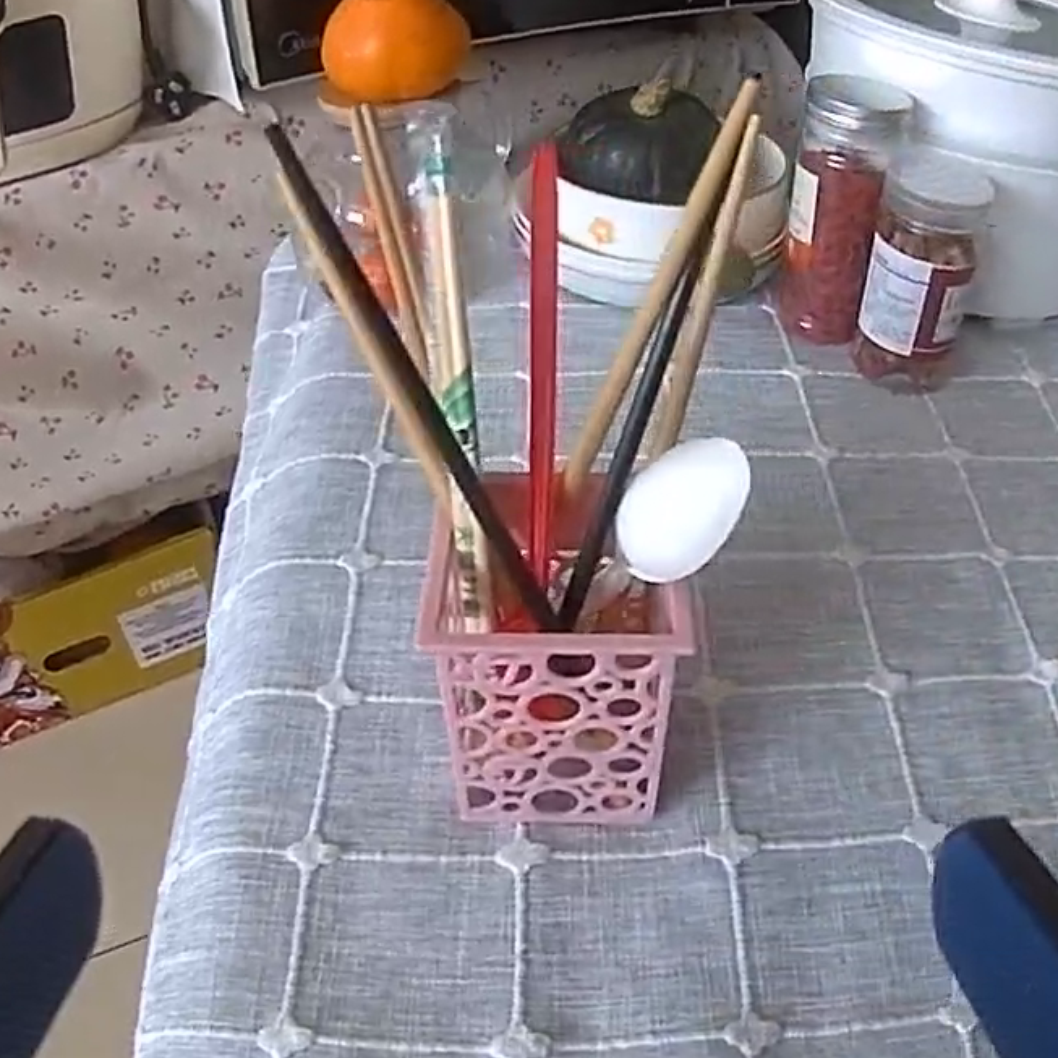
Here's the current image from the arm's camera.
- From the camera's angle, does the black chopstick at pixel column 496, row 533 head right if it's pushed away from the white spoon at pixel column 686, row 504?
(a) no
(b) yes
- (a)
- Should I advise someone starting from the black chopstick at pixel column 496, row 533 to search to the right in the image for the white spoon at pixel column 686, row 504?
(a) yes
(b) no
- (a)
